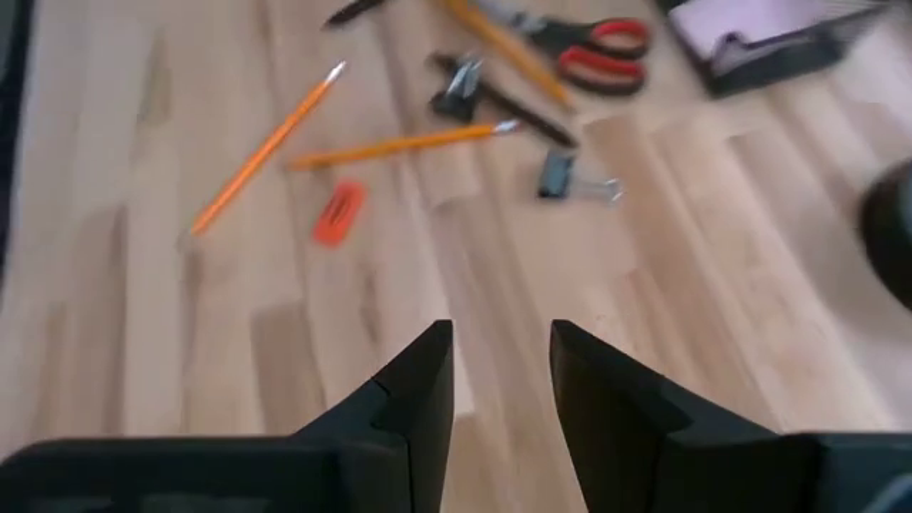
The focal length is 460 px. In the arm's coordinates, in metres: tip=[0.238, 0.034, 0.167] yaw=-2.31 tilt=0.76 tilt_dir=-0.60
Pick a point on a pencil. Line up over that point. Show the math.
Pencil: pixel (251, 166)
Spot straight below the gripper: (523, 404)
Error right in the image ~ -0.195 m
Error up in the image ~ 0.173 m
Image right, in the arm's axes = (cos(yaw), sin(yaw)) = (cos(-2.31), sin(-2.31)) = (-0.674, -0.739)
Image up, in the arm's axes = (-sin(yaw), cos(yaw)) = (0.739, -0.674)
Move = error right * image right + error up * image up = -0.195 * (-0.674, -0.739) + 0.173 * (0.739, -0.674) = (0.259, 0.028) m
New position = tip + move = (0.238, 0.034) + (0.259, 0.028) = (0.497, 0.062) m
Length of the move = sqrt(0.259**2 + 0.028**2) = 0.261 m
Lined up before the move (within 0.02 m)? 0.261 >= 0.02, so no
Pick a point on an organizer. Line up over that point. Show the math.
Organizer: pixel (800, 52)
Spot straight below the gripper: (523, 404)
Error right in the image ~ 0.204 m
Error up in the image ~ 0.232 m
Image right, in the arm's axes = (cos(yaw), sin(yaw)) = (cos(-2.31), sin(-2.31)) = (-0.674, -0.739)
Image up, in the arm's axes = (-sin(yaw), cos(yaw)) = (0.739, -0.674)
Move = error right * image right + error up * image up = 0.204 * (-0.674, -0.739) + 0.232 * (0.739, -0.674) = (0.034, -0.307) m
New position = tip + move = (0.238, 0.034) + (0.034, -0.307) = (0.272, -0.273) m
Length of the move = sqrt(0.034**2 + (-0.307)**2) = 0.309 m
Lined up before the move (within 0.02 m)? 0.309 >= 0.02, so no
